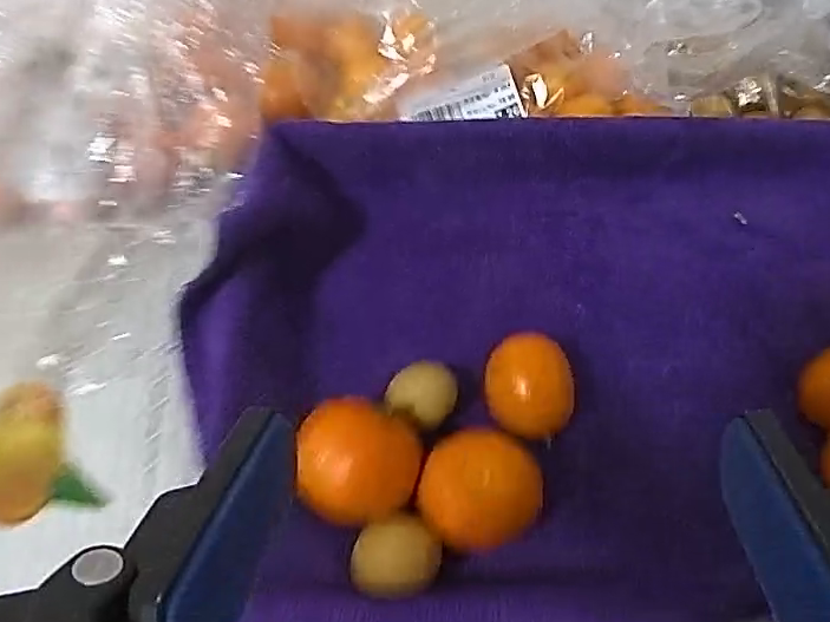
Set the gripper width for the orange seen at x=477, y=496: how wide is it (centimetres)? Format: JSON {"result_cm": 4.0}
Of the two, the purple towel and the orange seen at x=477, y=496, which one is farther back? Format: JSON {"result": "purple towel"}
